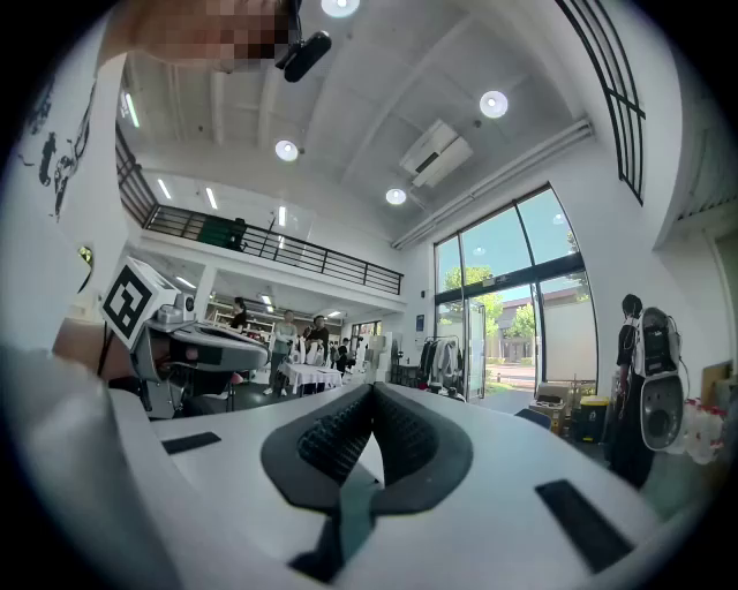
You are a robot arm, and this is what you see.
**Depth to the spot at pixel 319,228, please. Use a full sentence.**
The camera depth at the spot at pixel 319,228 is 5.68 m.

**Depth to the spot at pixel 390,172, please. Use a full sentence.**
The camera depth at the spot at pixel 390,172 is 4.91 m.

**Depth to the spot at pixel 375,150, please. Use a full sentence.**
The camera depth at the spot at pixel 375,150 is 4.27 m.

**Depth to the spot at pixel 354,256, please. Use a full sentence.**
The camera depth at the spot at pixel 354,256 is 6.02 m.

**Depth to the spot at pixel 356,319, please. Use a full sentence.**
The camera depth at the spot at pixel 356,319 is 8.37 m.

